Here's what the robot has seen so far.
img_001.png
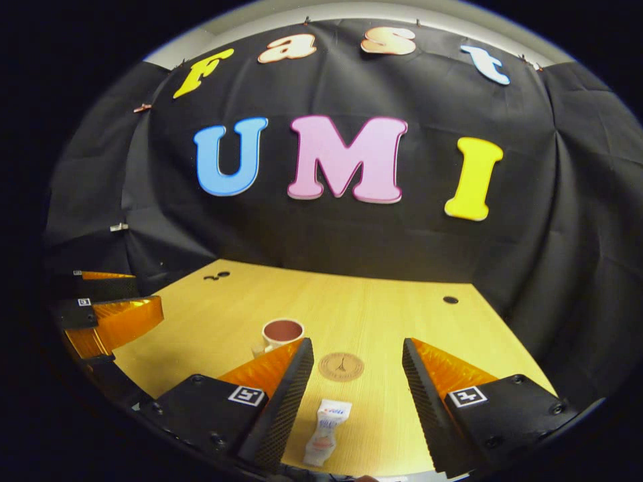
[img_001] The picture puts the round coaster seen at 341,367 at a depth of 342 mm.
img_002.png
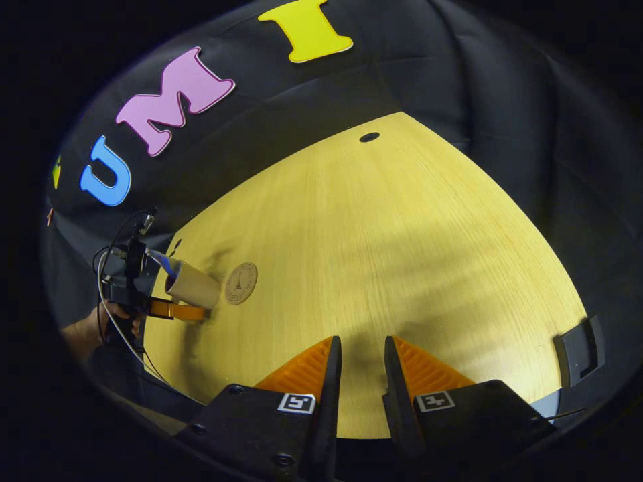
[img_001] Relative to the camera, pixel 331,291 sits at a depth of 685 mm.
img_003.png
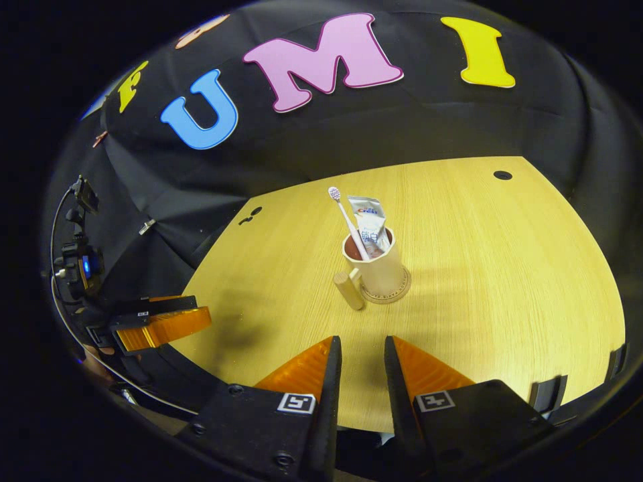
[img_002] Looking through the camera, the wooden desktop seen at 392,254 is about 245 mm away.
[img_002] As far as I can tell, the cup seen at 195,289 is 358 mm from the camera.
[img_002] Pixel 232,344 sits 301 mm from the camera.
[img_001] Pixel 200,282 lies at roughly 746 mm from the camera.
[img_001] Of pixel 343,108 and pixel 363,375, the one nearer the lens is pixel 363,375.
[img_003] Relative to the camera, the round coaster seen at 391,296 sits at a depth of 315 mm.
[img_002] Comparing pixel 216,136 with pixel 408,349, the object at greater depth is pixel 216,136.
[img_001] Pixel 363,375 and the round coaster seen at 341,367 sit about 48 mm from each other.
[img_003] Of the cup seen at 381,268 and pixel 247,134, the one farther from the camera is pixel 247,134.
